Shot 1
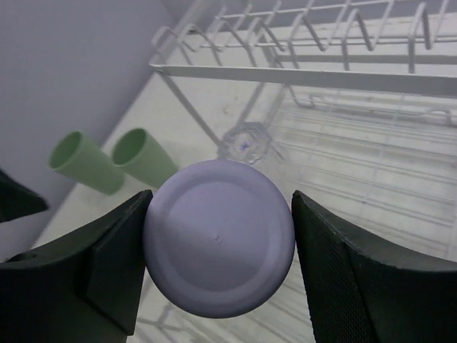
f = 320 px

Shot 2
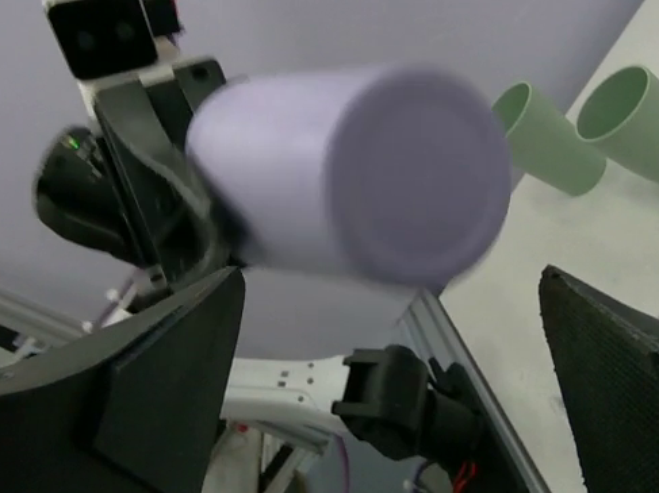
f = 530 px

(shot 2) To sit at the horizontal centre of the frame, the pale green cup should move left.
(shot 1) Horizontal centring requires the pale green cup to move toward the right.
